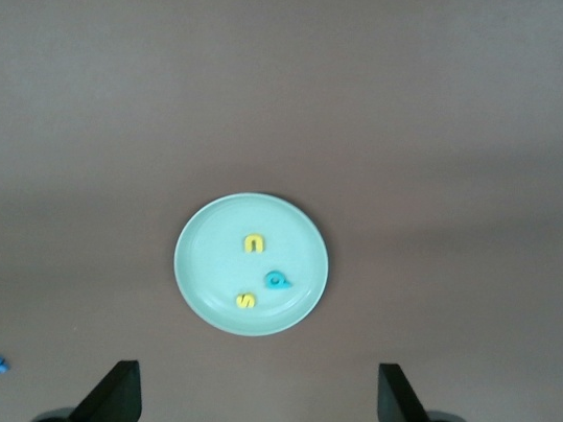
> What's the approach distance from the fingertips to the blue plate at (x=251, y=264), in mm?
Around 378 mm
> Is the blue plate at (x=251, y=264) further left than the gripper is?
Yes
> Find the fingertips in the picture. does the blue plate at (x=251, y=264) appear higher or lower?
Higher
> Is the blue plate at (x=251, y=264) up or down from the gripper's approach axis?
Down
